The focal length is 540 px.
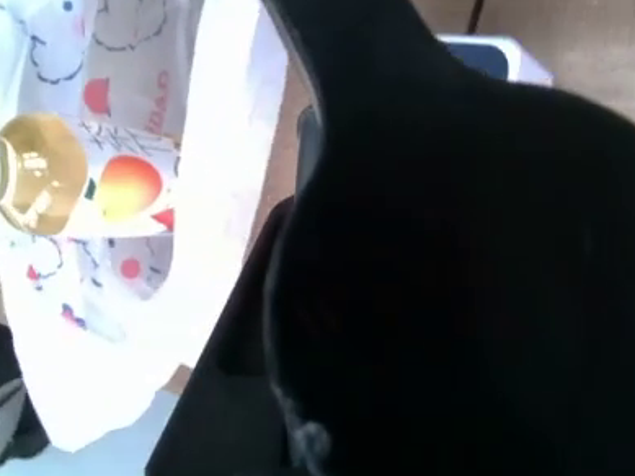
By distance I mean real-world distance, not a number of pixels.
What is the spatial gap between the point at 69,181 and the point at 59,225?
0.027m

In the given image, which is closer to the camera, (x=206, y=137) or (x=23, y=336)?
(x=206, y=137)

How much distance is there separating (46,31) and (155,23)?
0.083 meters

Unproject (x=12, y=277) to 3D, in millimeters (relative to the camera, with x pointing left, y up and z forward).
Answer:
(191, -25, 343)

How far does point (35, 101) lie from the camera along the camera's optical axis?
0.323 m

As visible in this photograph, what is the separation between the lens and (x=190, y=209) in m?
0.291

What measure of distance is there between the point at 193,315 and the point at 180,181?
8.5 centimetres

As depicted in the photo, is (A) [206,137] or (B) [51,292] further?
(B) [51,292]

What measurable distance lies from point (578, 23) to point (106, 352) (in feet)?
1.106

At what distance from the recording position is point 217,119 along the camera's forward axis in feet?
0.861

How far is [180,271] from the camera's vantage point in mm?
301

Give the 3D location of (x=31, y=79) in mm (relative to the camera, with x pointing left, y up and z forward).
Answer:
(165, 92, 315)

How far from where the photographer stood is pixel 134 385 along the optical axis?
331 mm

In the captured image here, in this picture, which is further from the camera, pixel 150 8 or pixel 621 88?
pixel 150 8

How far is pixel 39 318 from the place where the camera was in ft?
1.115

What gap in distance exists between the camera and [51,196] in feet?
0.909

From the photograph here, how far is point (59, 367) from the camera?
13.25 inches

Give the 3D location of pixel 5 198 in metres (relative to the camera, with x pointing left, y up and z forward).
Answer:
(0.153, 0.020, 0.268)

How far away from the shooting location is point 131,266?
0.406 metres

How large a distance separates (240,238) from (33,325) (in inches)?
5.47

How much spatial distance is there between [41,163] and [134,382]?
0.141 m
